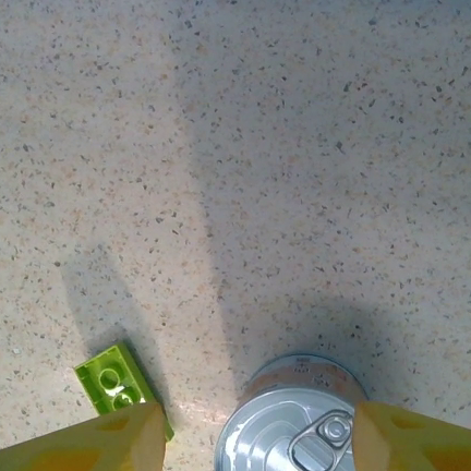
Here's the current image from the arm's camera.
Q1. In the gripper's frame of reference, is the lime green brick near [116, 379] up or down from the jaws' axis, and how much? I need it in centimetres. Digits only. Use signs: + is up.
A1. -9.8

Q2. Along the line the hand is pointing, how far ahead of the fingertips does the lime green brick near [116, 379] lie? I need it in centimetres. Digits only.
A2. 12.6

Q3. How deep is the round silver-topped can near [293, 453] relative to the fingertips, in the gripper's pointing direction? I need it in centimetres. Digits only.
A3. 6.1

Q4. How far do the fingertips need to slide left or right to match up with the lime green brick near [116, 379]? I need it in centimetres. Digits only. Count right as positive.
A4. -8.1

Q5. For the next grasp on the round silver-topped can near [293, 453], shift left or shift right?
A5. right

